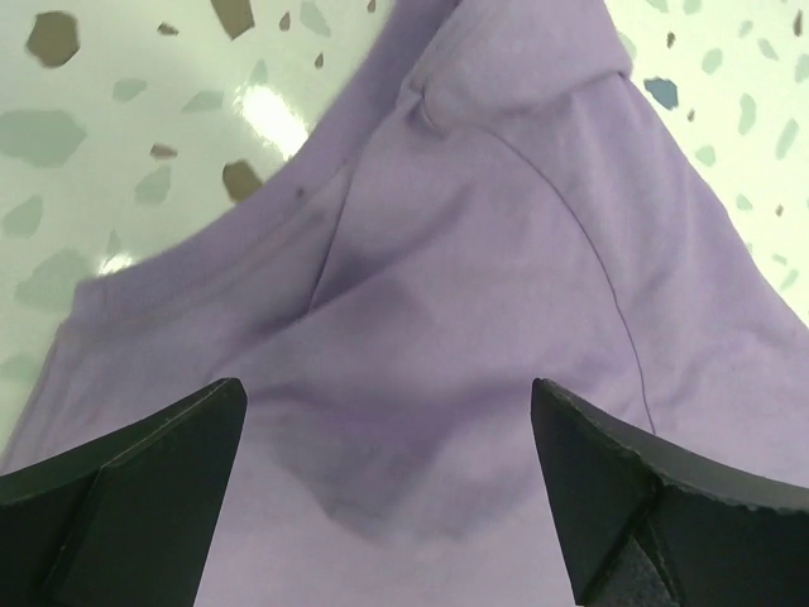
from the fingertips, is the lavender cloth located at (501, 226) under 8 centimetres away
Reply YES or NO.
NO
